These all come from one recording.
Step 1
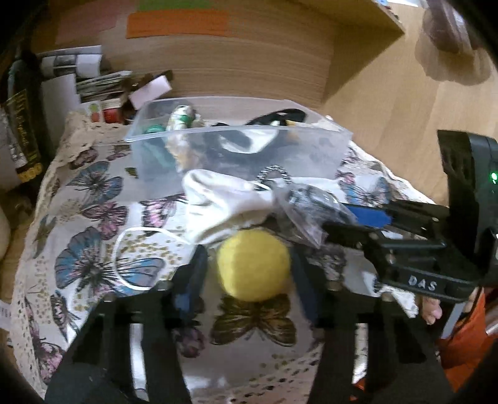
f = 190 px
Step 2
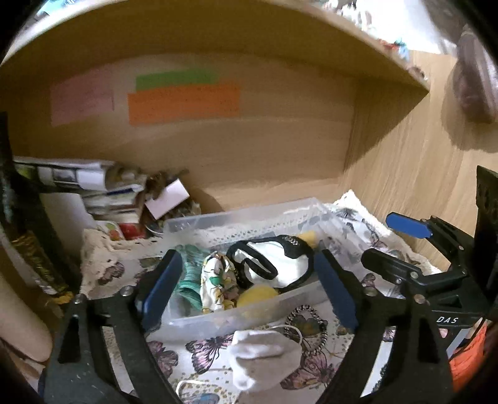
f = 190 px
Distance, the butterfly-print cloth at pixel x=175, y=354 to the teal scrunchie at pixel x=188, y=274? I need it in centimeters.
10.2 cm
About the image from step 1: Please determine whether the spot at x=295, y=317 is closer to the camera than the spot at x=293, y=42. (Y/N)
Y
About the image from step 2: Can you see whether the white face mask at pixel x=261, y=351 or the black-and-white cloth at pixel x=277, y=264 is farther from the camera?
the black-and-white cloth
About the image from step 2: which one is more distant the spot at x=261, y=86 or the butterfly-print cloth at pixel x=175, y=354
the spot at x=261, y=86
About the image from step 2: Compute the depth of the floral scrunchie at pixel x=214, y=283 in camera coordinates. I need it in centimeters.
18.2 cm
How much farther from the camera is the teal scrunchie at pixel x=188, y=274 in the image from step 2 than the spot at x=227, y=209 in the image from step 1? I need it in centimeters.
8.3 cm
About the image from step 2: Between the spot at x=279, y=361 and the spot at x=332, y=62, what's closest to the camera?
the spot at x=279, y=361
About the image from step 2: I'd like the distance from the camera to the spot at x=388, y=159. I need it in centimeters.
35.6 cm
